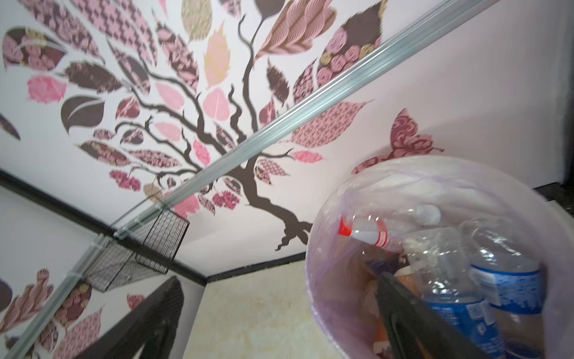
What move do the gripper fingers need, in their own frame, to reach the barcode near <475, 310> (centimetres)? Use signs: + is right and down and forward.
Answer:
(21, 13, 6)
